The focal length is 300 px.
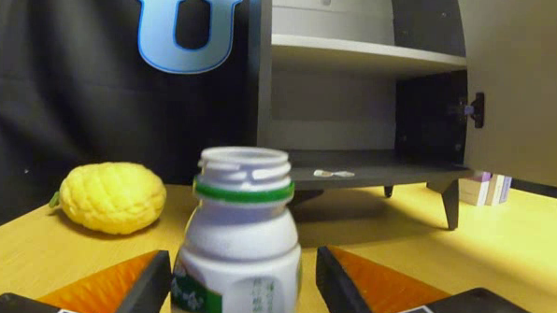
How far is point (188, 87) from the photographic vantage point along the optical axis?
0.767 meters

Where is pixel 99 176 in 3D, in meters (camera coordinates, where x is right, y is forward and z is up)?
(-0.291, 0.431, -0.047)

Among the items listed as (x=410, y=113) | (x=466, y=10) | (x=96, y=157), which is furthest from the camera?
(x=96, y=157)

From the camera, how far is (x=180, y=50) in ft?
2.423

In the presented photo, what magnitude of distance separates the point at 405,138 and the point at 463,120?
19.7cm

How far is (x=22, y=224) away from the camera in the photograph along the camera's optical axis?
374mm

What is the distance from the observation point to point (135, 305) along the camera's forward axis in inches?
3.75

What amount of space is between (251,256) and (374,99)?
0.637 meters

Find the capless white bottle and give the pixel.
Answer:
(236,295)

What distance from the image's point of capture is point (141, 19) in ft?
2.247

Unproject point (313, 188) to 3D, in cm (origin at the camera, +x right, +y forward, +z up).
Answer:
(4.4, 36.9, -4.5)

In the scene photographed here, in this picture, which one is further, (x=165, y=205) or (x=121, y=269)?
(x=165, y=205)

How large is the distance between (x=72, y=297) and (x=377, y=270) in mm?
130

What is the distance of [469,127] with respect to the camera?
422mm

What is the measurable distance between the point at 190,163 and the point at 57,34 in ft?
1.955

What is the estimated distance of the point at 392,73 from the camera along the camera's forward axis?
0.550 meters

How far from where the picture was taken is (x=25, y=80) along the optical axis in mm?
620

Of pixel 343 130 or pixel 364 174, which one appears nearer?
pixel 364 174
